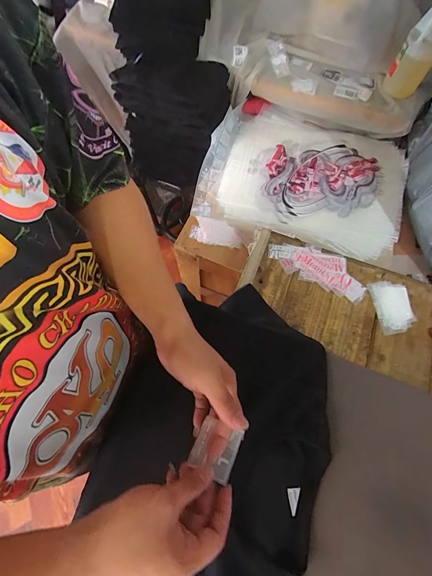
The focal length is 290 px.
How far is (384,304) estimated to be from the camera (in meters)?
0.614

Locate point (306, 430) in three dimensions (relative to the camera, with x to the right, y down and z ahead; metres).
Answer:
(0.121, 0.188, 0.402)

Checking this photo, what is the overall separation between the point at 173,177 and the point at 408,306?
849 mm

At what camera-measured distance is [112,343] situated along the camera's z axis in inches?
15.14

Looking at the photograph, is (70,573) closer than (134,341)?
Yes

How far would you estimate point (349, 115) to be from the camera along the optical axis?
815mm

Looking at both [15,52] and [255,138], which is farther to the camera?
[255,138]

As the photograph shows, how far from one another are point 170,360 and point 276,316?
33.7 centimetres

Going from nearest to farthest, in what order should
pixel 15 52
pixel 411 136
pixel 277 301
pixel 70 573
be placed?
pixel 15 52
pixel 70 573
pixel 277 301
pixel 411 136

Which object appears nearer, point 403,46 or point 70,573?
point 70,573

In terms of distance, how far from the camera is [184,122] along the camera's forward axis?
79.2 centimetres

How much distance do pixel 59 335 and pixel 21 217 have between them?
12.1 cm

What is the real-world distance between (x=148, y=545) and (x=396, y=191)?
911 mm

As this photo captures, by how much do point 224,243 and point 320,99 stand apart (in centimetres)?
52.0

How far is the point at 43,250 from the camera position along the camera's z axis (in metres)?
0.208

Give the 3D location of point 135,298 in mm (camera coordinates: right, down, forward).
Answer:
(-92, 11, 343)

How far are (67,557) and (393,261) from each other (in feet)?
2.703

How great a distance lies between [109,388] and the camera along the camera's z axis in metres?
0.405

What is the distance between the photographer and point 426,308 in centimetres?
61.6

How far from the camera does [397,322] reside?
0.597 m

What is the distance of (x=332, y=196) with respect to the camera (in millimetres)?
798

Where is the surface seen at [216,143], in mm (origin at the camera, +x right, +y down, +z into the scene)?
(3, -433, 856)

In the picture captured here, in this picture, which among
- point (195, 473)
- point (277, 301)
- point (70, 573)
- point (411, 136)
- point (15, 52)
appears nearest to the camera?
point (15, 52)
